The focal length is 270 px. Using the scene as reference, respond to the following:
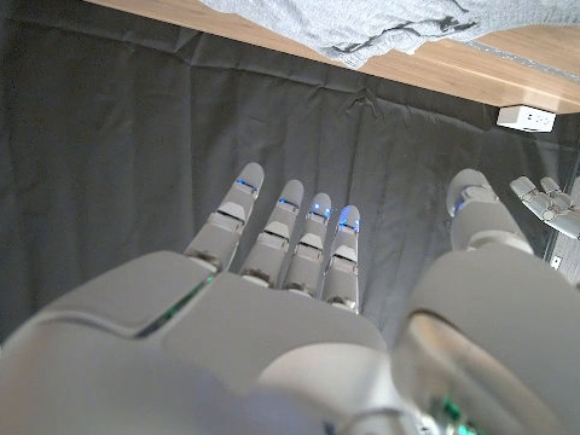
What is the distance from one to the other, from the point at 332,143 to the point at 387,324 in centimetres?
53.1

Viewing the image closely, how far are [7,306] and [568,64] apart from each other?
1165 millimetres

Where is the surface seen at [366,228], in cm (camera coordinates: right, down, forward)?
(21.5, 3.0, 71.7)

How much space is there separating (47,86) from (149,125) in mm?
168

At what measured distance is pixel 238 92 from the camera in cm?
60.6

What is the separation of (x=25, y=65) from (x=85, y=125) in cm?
11.6

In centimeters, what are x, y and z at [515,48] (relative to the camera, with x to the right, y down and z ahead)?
(37.1, -25.6, 40.2)

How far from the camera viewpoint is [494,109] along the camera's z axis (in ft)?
2.384

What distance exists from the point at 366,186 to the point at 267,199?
0.263 metres

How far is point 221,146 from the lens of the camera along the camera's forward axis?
62.0 centimetres

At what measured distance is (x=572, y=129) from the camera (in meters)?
0.783

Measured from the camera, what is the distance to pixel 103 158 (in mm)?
594

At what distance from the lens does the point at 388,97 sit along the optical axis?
66.4cm

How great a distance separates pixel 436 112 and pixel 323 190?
37.7 centimetres

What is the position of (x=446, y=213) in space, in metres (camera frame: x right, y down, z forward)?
(0.477, -0.012, 0.759)

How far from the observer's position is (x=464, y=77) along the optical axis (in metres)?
0.562

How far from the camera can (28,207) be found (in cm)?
59.4

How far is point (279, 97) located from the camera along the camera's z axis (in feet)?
2.037
